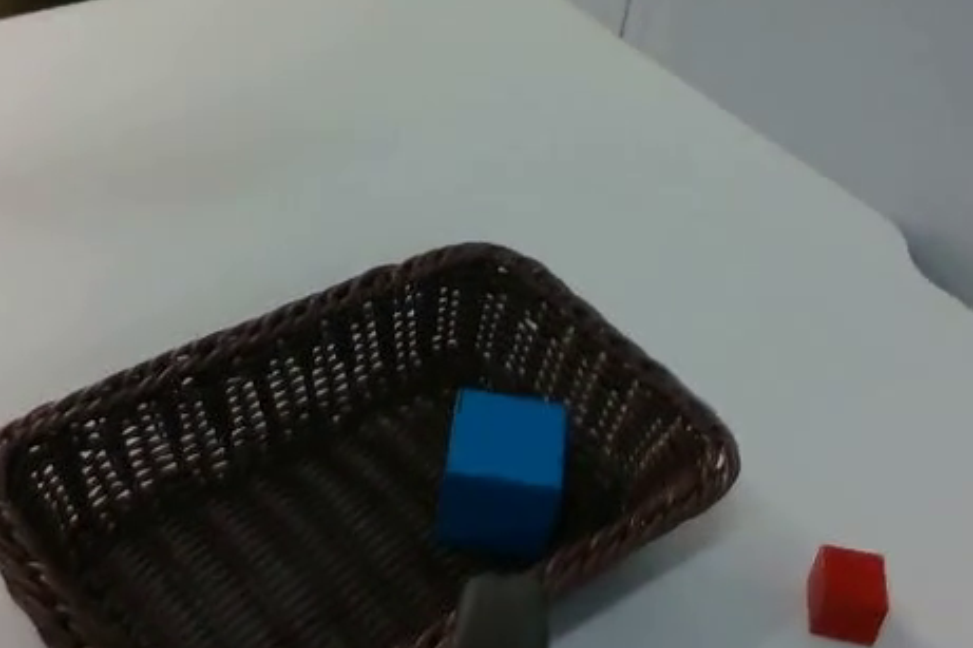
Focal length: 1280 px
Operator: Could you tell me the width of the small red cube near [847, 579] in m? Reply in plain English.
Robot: Width-wise, the small red cube near [847, 579] comes in at 0.035 metres.
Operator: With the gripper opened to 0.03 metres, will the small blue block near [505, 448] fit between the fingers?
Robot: No.
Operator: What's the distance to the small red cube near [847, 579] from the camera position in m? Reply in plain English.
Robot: The z-distance from the camera to the small red cube near [847, 579] is 0.569 metres.
